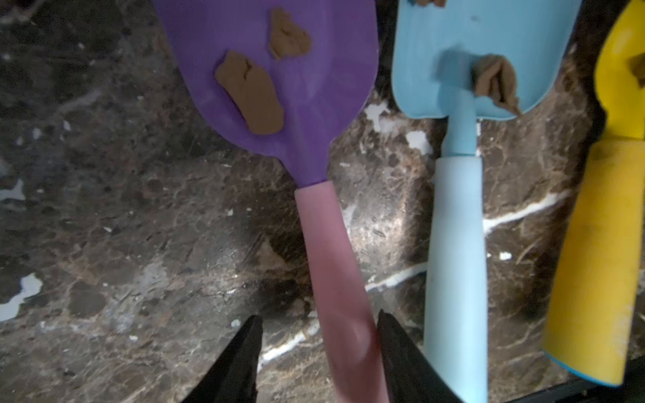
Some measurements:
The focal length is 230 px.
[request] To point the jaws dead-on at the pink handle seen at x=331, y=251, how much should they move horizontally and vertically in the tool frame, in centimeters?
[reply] Right: 0.5 cm, up: 3.1 cm.
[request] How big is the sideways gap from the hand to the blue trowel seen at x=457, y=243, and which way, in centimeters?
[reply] Right: 5.9 cm.
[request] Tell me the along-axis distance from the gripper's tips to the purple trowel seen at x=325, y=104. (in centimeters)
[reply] Approx. 3.7 cm.
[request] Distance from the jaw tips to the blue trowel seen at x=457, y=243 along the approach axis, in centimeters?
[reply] Approx. 1.4 cm.
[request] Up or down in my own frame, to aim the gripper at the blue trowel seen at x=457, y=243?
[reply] Up.
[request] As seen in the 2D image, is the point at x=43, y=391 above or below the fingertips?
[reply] Below.
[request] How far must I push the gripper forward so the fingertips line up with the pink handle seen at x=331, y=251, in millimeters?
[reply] Approx. 6 mm.
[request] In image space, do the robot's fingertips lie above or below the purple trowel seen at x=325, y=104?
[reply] Below.
